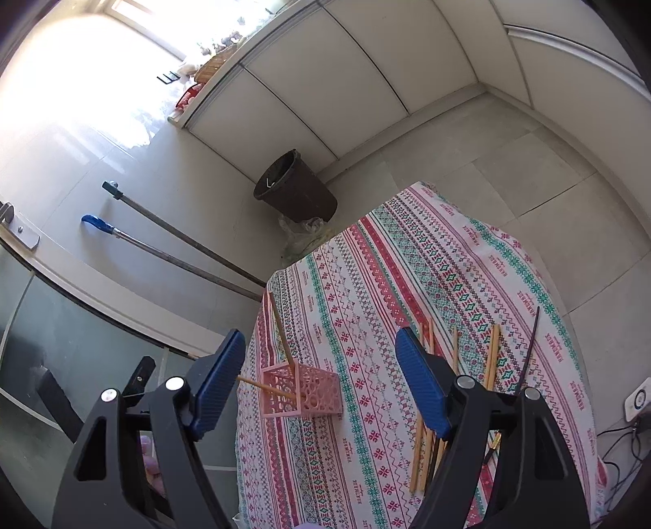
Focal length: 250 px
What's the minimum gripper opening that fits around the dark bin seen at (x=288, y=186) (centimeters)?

21 cm

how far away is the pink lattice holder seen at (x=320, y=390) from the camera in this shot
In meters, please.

0.33 m

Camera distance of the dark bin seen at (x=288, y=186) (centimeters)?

91 cm

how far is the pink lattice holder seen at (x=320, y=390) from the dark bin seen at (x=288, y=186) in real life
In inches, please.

30 in

